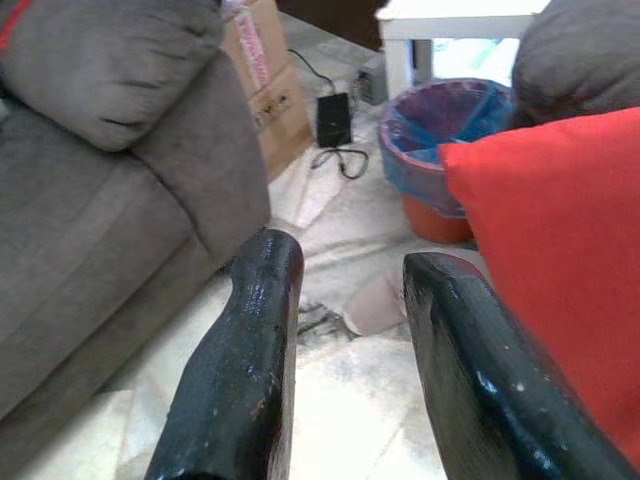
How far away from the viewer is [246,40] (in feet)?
2.855

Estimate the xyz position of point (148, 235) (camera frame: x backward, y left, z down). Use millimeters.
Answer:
(-651, 282, -6)

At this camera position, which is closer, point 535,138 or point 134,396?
point 535,138

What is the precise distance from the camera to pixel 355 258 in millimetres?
910

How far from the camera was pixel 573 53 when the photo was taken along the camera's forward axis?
13.51 inches

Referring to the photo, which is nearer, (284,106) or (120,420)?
(120,420)

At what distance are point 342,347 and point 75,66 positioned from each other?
2.080ft

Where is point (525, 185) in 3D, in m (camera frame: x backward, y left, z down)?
(-0.353, -0.175, -0.047)

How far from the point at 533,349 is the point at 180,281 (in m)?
0.787

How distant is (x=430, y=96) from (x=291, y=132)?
0.396 meters

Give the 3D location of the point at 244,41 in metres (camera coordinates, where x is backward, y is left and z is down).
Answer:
(-0.866, 0.171, -0.422)

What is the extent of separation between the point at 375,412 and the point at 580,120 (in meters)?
0.571

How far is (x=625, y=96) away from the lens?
1.070ft

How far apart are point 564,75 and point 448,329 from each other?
0.368 metres

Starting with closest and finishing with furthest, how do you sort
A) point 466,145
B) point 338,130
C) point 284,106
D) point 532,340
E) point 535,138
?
point 532,340 < point 535,138 < point 466,145 < point 284,106 < point 338,130

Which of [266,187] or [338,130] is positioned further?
[338,130]

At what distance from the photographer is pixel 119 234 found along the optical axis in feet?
2.006

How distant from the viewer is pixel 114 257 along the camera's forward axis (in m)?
0.617

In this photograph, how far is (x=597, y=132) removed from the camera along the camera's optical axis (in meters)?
0.304

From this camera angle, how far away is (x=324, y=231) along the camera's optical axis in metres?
0.971

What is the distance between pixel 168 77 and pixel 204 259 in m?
0.362

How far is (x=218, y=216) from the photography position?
77.7cm

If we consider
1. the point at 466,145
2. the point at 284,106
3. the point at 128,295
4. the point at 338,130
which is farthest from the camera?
the point at 338,130
